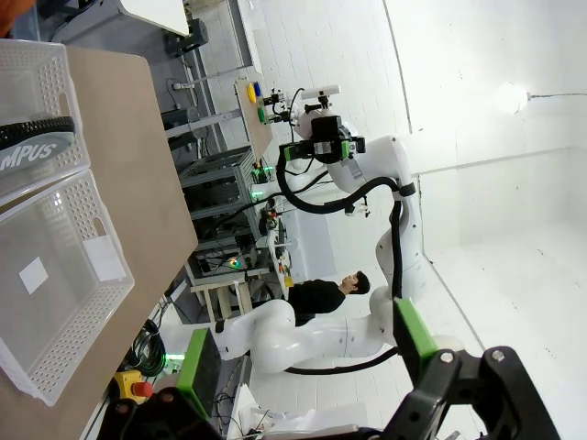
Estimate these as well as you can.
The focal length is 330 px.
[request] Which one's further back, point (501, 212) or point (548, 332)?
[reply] Point (501, 212).
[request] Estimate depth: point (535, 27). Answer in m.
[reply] Maybe 3.06 m.
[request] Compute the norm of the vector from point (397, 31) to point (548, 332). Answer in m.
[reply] Around 3.81 m.
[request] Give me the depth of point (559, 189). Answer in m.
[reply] Roughly 3.91 m from the viewpoint.
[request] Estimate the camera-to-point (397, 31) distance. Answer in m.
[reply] The depth is 3.49 m.
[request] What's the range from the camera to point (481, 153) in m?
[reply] 3.93 m, roughly.
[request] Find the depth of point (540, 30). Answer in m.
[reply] Estimated at 3.06 m.
